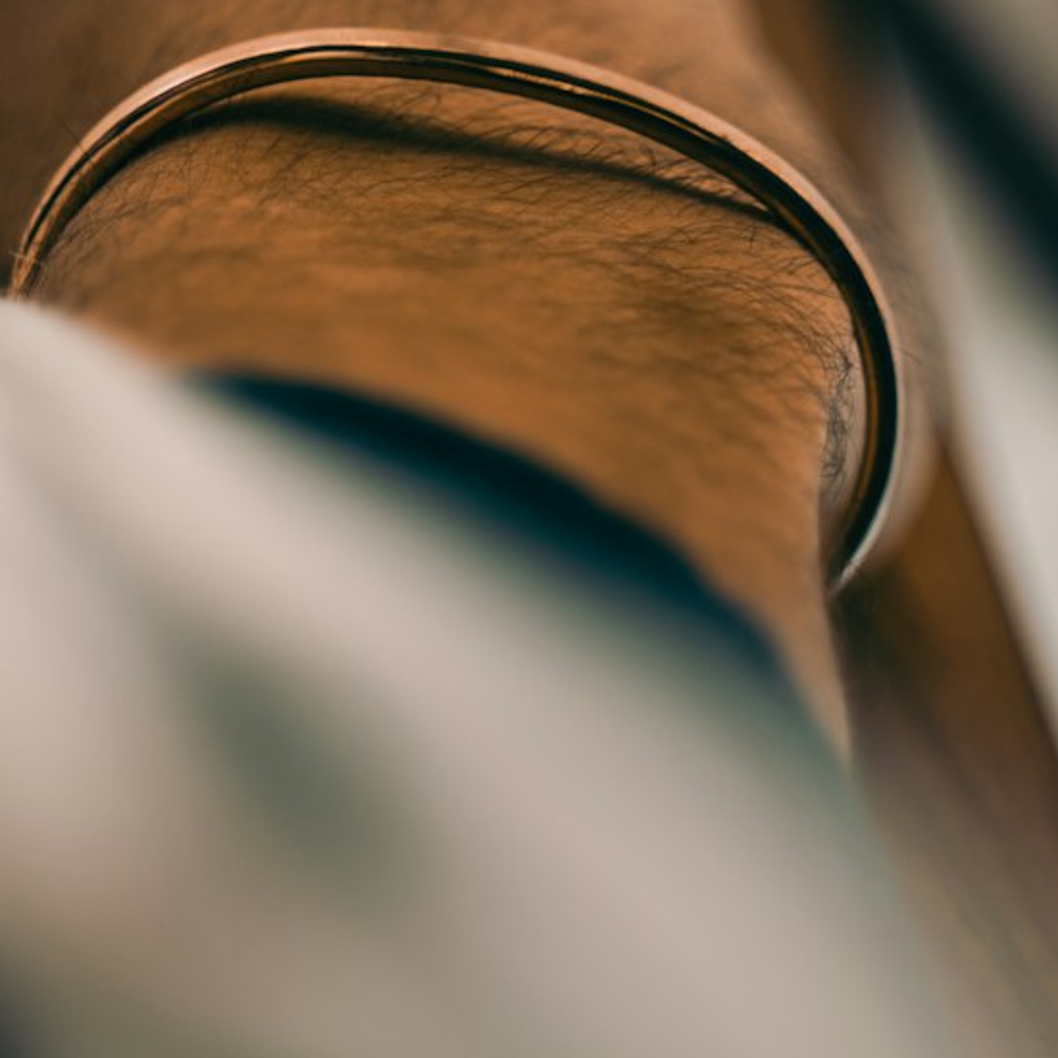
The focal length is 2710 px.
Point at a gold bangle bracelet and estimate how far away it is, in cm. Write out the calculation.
Location: (570, 97)
Endpoints: (166, 70), (893, 316)
Size in the image = √((893 − 166)² + (316 − 70)²) = 767 px
Physical size ≈ 5.3 cm
Distance = focal length × physical size / size in the image = 2710 × 5.3 / 767 = 18.7 cm
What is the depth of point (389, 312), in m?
0.182
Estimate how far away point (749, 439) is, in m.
0.183
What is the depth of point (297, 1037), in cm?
14.1
